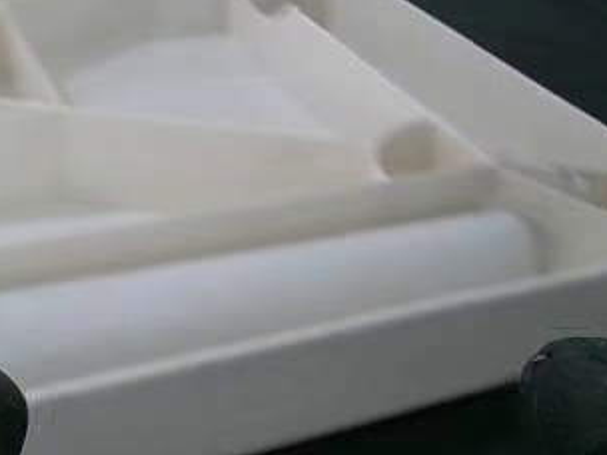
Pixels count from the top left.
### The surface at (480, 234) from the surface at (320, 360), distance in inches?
2.8 inches

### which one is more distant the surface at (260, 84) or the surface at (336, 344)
The surface at (260, 84)

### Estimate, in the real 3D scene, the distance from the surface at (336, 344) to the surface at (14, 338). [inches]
2.6 inches

